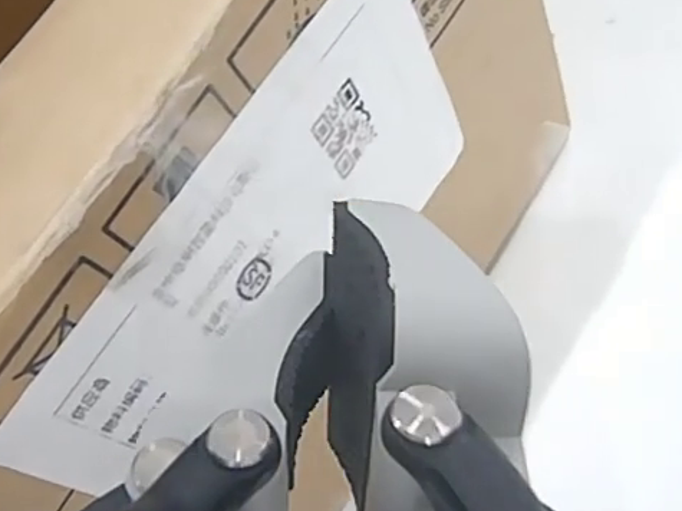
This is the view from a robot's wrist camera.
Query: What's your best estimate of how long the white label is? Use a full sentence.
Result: In the real world, the longest dimension of the white label is about 129 mm.
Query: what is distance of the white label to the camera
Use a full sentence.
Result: Looking through the camera, the white label is about 149 mm away.
